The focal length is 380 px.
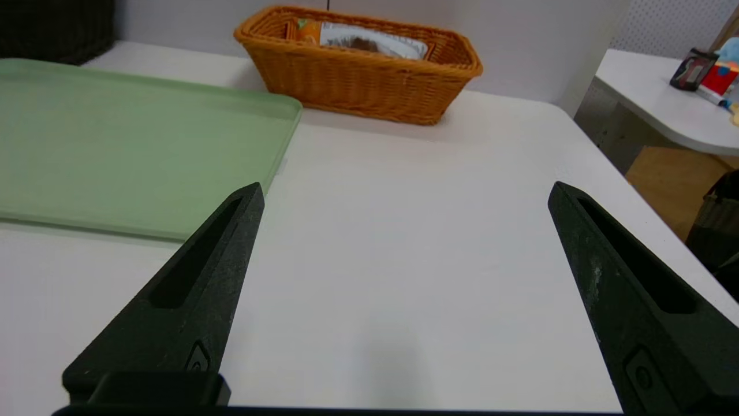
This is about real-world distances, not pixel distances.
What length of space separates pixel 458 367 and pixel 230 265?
0.595ft

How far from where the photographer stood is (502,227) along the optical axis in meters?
0.341

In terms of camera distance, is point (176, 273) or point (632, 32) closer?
point (176, 273)

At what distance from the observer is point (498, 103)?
59.1 centimetres

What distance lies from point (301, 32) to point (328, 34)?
0.051 m

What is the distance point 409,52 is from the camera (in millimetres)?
503

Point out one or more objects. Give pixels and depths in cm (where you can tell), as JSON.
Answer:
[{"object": "orange snack bag", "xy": [369, 42]}, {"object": "orange-tan wicker basket", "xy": [358, 80], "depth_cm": 44.2}]

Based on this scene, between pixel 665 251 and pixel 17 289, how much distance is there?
0.507 m

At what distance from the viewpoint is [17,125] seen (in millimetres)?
362

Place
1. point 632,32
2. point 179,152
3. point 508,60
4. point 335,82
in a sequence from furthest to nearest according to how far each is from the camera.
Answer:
point 632,32 > point 508,60 > point 335,82 > point 179,152

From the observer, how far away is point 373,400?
205 mm

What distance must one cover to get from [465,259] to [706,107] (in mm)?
763

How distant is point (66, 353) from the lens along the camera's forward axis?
0.203 m

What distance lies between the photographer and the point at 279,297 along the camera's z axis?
25.0 centimetres

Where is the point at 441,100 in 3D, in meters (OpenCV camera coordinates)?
(0.085, -0.134, 0.456)

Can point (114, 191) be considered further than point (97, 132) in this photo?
No

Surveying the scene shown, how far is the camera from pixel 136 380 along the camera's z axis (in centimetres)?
5.6

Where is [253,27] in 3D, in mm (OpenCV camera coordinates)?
(-144, -221, 450)
